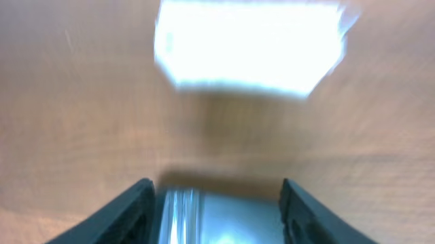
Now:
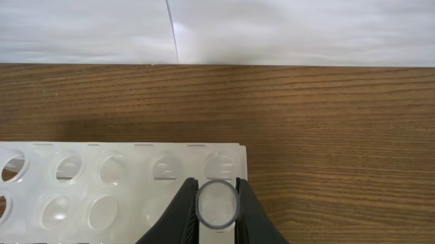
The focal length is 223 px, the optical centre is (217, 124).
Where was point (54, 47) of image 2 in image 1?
out of view
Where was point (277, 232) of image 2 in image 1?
on the gripper
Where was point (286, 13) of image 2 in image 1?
out of view
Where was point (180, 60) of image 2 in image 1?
out of view
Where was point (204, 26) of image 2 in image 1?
out of view
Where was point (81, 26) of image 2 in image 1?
out of view
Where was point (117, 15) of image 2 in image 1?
out of view
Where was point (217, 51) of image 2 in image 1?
out of view
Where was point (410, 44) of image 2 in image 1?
out of view
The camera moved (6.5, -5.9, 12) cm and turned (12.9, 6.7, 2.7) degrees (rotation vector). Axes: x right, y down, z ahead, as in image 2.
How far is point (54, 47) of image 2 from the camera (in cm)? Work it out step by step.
Match in image 1: out of view, so can't triangulate
Depth by eye ≈ 25.9 cm
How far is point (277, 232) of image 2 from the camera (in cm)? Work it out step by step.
Match in image 1: it moves with the camera, so can't triangulate
Depth by eye ≈ 6.4 cm
